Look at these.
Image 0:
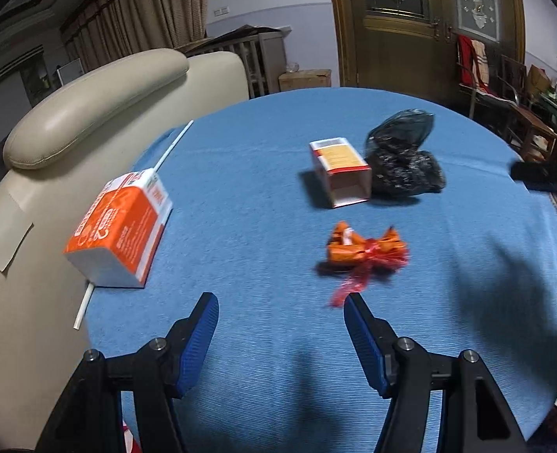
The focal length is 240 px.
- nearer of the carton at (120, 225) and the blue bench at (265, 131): the carton
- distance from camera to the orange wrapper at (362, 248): 0.192 m
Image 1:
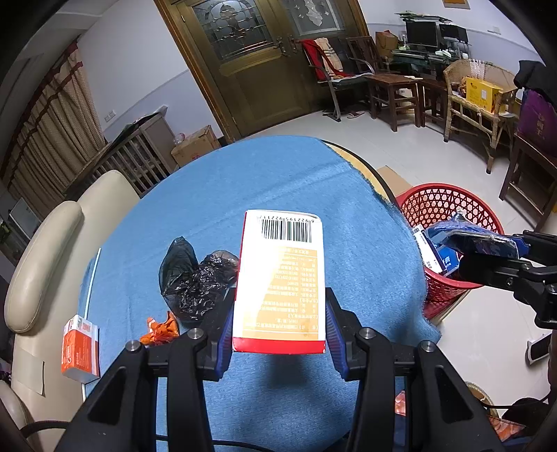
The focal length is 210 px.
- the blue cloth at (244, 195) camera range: 0.439 m
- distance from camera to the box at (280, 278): 0.105 m
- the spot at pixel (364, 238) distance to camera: 0.274 m
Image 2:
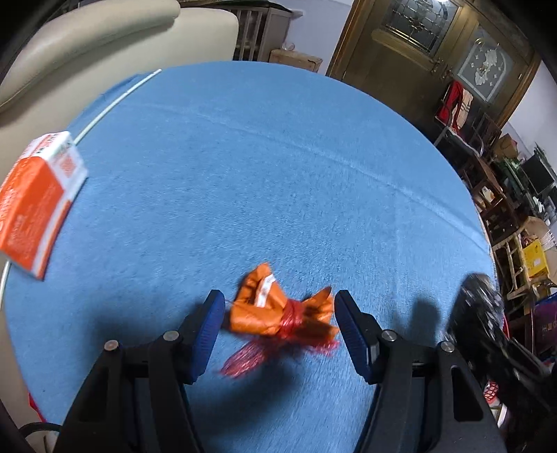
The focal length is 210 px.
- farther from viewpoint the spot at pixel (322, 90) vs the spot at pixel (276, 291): the spot at pixel (322, 90)
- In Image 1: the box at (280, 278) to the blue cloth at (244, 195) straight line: 0.359 m
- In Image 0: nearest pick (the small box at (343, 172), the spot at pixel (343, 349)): the spot at pixel (343, 349)
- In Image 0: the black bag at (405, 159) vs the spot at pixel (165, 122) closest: the black bag at (405, 159)
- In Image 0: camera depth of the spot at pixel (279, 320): 0.185 m
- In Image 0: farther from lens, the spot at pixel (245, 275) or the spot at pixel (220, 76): the spot at pixel (220, 76)
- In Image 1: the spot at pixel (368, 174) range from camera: 0.354 m
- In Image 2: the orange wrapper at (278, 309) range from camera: 0.127 m
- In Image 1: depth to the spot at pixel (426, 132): 1.421 m
